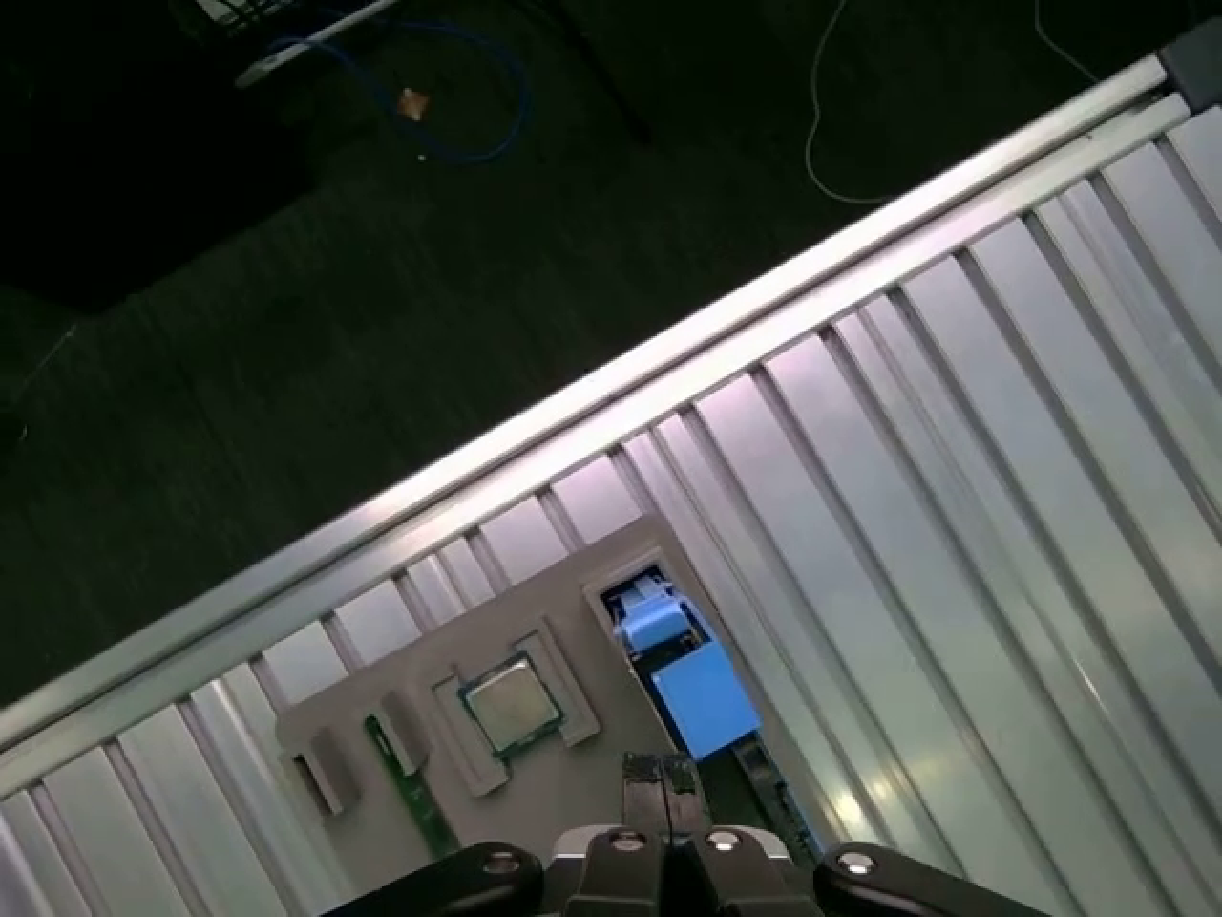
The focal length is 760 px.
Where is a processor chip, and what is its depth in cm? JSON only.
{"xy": [510, 705], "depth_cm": 33.8}
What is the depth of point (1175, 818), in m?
0.359
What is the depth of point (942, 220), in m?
0.375
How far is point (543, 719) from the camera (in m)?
0.338
